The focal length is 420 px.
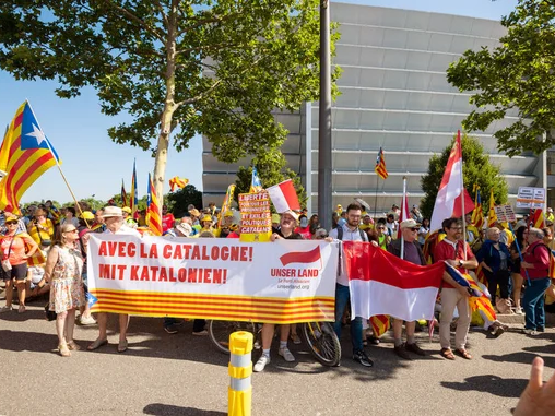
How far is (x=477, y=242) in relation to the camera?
34.8 feet

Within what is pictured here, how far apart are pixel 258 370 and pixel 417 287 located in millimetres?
2573

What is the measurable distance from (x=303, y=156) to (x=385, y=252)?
32110mm

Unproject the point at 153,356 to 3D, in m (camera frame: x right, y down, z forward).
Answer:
(-1.76, 2.11, 5.97)

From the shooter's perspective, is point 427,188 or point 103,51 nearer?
point 103,51

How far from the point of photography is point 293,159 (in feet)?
125

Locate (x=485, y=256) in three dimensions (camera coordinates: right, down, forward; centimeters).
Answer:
(425, 98, 845)

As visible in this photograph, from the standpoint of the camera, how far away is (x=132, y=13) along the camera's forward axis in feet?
38.5

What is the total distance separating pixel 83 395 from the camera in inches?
181

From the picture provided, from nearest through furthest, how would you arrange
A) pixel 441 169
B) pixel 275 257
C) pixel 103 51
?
pixel 275 257, pixel 103 51, pixel 441 169

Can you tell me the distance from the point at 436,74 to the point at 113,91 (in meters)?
35.8

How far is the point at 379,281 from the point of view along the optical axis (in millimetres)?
6036

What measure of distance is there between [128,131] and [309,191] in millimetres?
25306

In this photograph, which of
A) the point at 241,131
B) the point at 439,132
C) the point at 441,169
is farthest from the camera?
the point at 439,132

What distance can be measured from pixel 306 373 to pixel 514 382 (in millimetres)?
2575

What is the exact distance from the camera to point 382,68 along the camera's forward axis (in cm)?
3811

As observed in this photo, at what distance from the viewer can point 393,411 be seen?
4.35 m

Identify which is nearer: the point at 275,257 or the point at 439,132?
the point at 275,257

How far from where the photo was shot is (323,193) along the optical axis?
809 centimetres

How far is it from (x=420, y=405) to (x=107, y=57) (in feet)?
37.0

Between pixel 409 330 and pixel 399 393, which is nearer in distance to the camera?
pixel 399 393

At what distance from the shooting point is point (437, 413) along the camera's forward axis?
4.31 metres

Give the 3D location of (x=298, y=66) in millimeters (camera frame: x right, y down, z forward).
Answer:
(673, -4453, 13107)
